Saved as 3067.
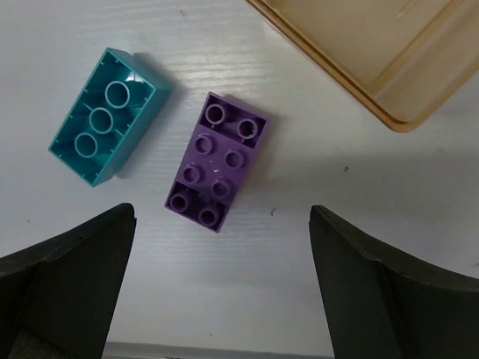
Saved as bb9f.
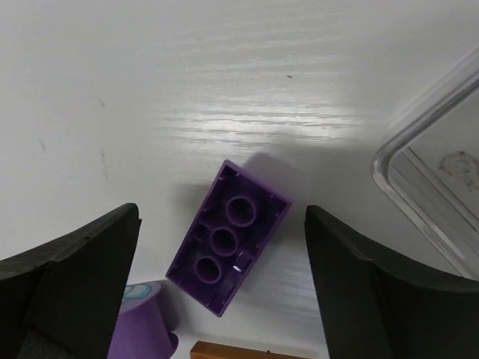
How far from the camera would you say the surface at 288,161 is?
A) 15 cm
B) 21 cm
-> A
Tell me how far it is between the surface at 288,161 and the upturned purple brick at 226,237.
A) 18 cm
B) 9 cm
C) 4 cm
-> C
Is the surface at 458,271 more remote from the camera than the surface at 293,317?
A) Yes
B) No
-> B
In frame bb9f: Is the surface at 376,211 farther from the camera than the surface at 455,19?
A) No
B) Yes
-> B
